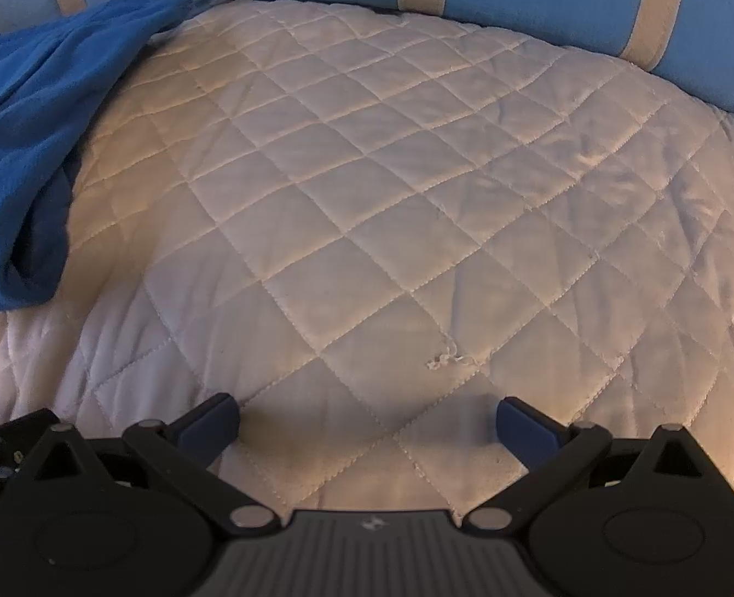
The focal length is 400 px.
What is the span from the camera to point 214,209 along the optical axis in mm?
207

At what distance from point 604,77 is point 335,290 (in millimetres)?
303

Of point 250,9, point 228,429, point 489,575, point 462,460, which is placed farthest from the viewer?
point 250,9

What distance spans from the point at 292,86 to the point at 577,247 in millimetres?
222

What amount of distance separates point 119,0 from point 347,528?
0.428 m

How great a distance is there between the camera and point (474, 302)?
0.185 m

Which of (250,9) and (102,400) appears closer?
(102,400)

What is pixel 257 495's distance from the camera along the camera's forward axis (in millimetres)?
139

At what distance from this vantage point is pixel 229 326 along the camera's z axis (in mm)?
175

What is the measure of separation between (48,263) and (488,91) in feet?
1.036

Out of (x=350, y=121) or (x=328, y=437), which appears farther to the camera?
(x=350, y=121)

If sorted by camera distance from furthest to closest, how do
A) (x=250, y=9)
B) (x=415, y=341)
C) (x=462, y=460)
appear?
(x=250, y=9)
(x=415, y=341)
(x=462, y=460)

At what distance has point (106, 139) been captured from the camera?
9.04 inches

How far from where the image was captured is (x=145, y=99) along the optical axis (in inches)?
9.83

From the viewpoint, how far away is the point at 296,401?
0.159m

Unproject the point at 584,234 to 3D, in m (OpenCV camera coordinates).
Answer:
(0.126, -0.037, 0.208)

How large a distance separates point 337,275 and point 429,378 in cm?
6.5

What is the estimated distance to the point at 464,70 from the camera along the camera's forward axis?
0.280m

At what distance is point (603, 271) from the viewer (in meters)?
0.195

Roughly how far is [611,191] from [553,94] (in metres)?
0.102

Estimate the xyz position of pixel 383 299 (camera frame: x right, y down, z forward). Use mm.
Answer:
(8, 1, 185)

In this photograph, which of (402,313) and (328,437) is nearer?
(328,437)

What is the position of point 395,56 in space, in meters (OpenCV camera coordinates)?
(0.023, -0.197, 0.285)
